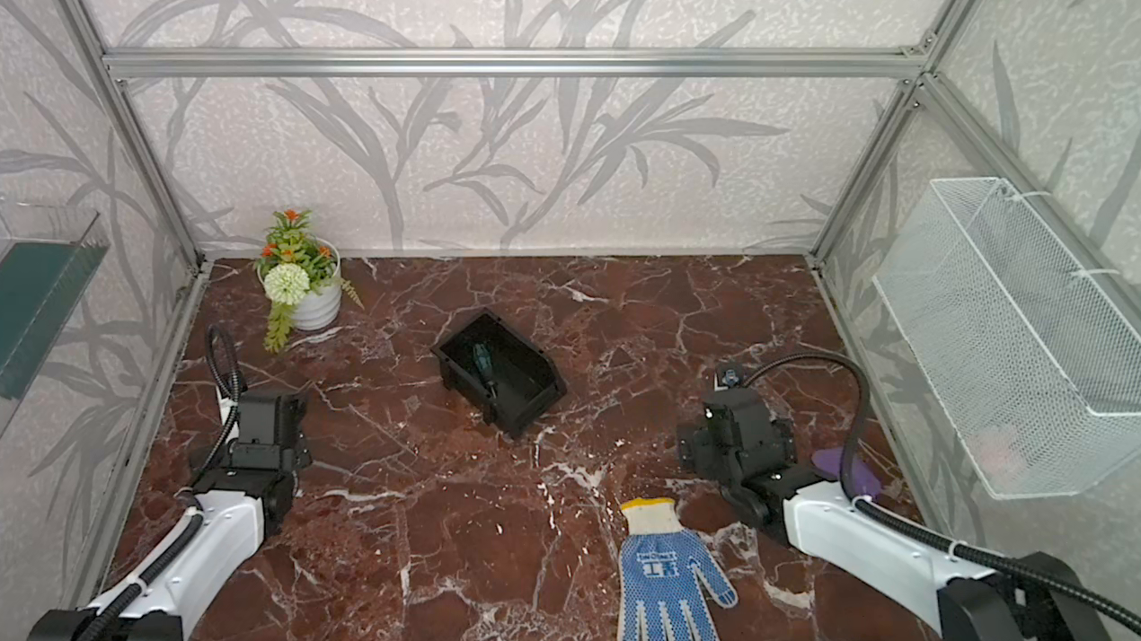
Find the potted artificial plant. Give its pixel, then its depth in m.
(297, 271), 0.990 m
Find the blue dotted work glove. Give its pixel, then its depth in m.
(666, 571), 0.861 m
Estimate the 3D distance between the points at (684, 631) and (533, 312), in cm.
54.6
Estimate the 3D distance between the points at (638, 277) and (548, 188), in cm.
23.1
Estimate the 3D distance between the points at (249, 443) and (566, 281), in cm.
67.3
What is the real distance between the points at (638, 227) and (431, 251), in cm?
39.5
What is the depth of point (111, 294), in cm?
103.0
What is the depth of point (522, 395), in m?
1.064
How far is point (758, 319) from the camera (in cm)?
116.0
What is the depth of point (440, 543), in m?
0.892
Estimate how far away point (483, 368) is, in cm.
104.6
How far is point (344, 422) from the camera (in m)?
1.017
